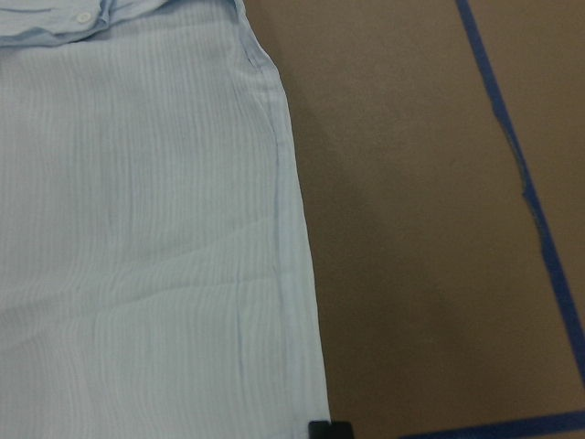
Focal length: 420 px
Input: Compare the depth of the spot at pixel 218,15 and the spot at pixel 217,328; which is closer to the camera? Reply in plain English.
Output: In this photo, of the spot at pixel 218,15 and the spot at pixel 217,328, the one closer to the camera is the spot at pixel 217,328.
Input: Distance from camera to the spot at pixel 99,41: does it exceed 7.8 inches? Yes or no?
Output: Yes
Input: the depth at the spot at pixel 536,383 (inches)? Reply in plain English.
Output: Measured from the camera, the spot at pixel 536,383 is 9.9 inches away.
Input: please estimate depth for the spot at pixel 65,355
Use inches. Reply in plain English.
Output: The spot at pixel 65,355 is at a depth of 11.0 inches.
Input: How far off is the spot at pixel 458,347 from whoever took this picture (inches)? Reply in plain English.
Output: Seen from the camera, the spot at pixel 458,347 lies at a depth of 10.3 inches.
